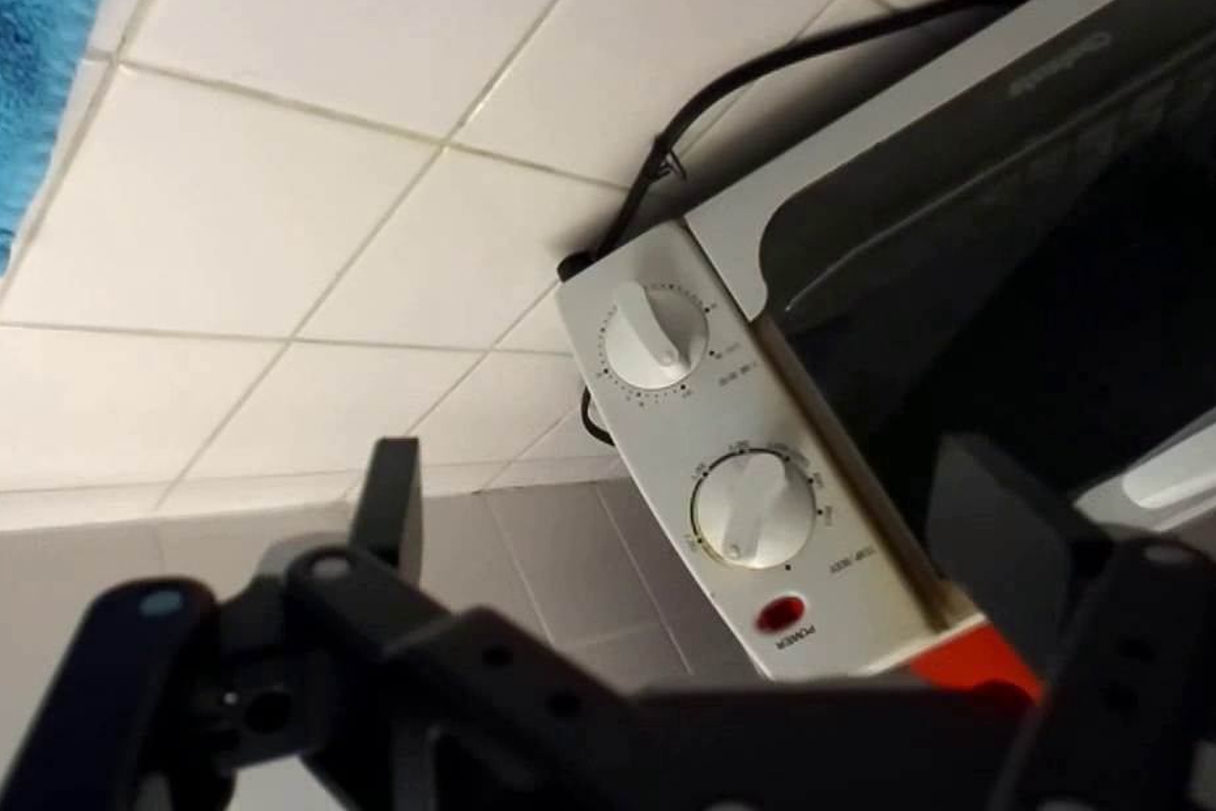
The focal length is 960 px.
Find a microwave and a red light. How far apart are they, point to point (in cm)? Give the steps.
Microwave: at (999, 173), depth ≈ 34.7 cm
Red light: at (785, 610), depth ≈ 31.5 cm
Gap across the image ≈ 17.3 cm
Depth gap = 34.7 − 31.5 = 3.2 cm
Total distance = √(gap across the image² + depth gap²) = √(17.3² + 3.2²) = 17.6 cm
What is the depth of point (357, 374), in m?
0.418
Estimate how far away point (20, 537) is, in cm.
41.1
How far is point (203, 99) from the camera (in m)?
0.261
